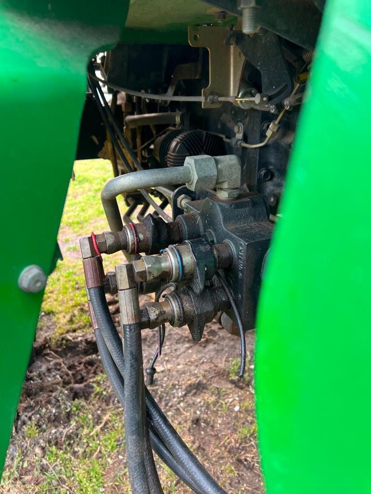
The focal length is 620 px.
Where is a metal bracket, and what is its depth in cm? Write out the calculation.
Pixel: (218, 61)
Opposite edges: (208, 25), (228, 95)
Size in the image = √((228 − 208)² + (95 − 25)²) = 73 px
Physical size ≈ 11.7 cm
Distance = focal length × physical size / size in the image = 620 × 11.7 / 73 = 99.4 cm
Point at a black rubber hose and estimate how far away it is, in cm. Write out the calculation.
Pixel: (106, 326)
Opposite edges: (94, 287), (123, 375)
Size in the image = √((123 − 94)² + (375 − 287)²) = 93 px
Physical size ≈ 12.2 cm
Distance = focal length × physical size / size in the image = 620 × 12.2 / 93 = 81.3 cm
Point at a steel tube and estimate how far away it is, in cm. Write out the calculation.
Pixel: (137, 184)
Opposite edges: (103, 205), (187, 166)
Size in the image = √((187 − 103)² + (205 − 166)²) = 93 px
Physical size ≈ 12.6 cm
Distance = focal length × physical size / size in the image = 620 × 12.6 / 93 = 84.0 cm
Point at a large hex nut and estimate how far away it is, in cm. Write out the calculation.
Pixel: (201, 172)
Opposite edges: (199, 154), (204, 190)
Size in the image = √((204 − 199)² + (190 − 154)²) = 36 px
Physical size ≈ 4.8 cm
Distance = focal length × physical size / size in the image = 620 × 4.8 / 36 = 82.7 cm
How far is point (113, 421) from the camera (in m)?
1.21
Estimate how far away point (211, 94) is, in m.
1.00
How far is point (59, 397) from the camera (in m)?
1.24
